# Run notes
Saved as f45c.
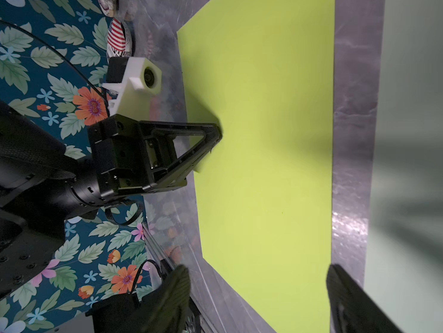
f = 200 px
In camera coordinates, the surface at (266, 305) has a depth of 7.6 inches.
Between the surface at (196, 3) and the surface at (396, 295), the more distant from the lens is the surface at (196, 3).
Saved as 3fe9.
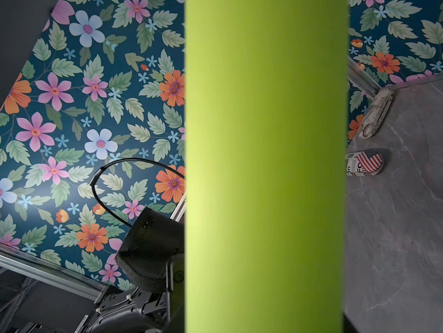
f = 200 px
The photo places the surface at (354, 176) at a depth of 21.5 inches.
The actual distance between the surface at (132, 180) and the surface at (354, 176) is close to 27.4 inches.
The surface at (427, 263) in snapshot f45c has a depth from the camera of 3.2 inches.
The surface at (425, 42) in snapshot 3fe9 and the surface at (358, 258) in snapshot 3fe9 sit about 20.3 inches from each other.
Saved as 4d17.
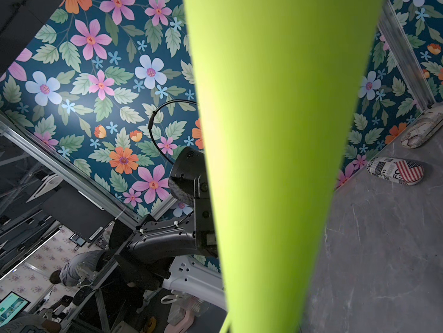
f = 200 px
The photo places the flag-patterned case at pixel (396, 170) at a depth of 19.5 inches.
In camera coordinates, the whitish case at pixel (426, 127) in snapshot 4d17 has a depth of 19.6 inches.
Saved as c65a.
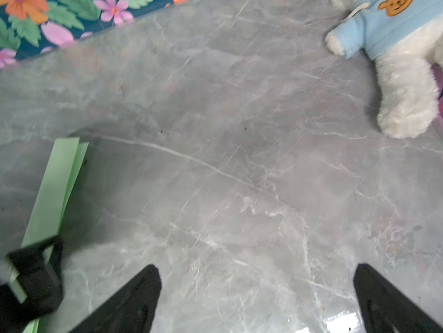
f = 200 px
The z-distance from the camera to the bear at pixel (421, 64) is 9.3 inches.
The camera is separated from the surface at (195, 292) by 11.0 inches.
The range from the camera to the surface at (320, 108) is 11.6 inches.
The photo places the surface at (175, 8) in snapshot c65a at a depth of 16.3 inches.
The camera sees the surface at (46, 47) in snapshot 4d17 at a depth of 24.6 inches.
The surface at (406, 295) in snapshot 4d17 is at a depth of 13.8 inches.
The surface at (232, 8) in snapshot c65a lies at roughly 15.0 inches from the camera.
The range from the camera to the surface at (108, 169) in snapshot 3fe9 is 27.3 inches.
